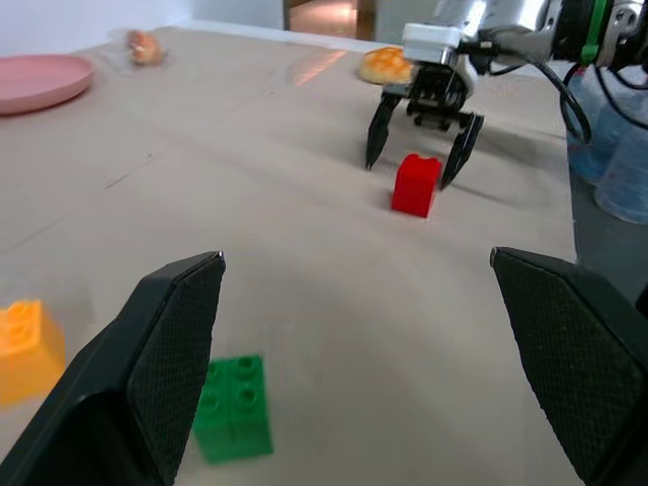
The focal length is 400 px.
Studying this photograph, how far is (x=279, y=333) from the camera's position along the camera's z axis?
0.24 meters

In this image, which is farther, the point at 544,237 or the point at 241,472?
the point at 544,237

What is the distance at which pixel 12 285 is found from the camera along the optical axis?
0.917ft

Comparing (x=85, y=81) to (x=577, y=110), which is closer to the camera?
(x=577, y=110)

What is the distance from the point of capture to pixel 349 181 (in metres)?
0.37

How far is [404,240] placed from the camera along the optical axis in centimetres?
31.0

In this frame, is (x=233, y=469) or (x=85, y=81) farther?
(x=85, y=81)

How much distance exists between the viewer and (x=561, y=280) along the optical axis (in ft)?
0.24

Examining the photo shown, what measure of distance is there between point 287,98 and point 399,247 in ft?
1.09

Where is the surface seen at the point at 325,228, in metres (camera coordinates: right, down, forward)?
(0.000, -0.012, 0.323)

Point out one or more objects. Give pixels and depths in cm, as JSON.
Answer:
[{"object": "red cube", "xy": [415, 184], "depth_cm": 31.1}, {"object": "green cube", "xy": [235, 406], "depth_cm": 16.0}]

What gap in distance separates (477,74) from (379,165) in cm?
11.9

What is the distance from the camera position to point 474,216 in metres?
0.34

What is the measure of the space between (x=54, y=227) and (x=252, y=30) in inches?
27.68

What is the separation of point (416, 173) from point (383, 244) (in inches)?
2.39

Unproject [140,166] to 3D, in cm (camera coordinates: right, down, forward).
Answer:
(-19.0, -7.8, 40.2)

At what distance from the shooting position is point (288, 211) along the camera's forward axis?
1.119 feet

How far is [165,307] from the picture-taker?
68mm
